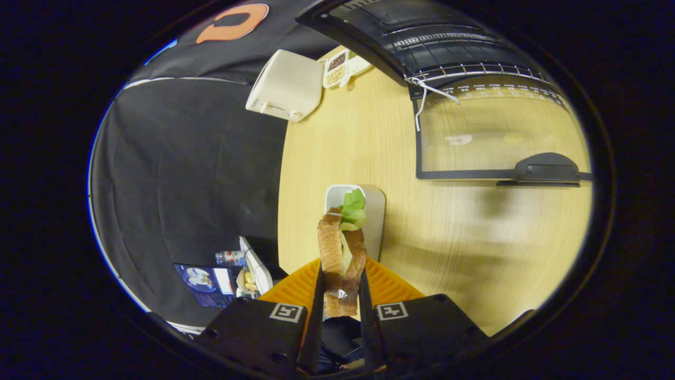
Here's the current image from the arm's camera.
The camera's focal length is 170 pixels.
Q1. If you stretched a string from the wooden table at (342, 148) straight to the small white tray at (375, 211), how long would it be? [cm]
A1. roughly 15.1 cm

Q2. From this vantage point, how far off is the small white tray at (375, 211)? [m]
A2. roughly 0.198 m

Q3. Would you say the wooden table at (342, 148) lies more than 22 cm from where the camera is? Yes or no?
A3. yes

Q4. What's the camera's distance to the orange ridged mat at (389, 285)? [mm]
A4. roughly 92 mm

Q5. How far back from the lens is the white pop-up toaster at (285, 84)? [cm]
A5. roughly 25.7 cm

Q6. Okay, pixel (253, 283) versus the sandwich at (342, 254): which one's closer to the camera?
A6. the sandwich at (342, 254)

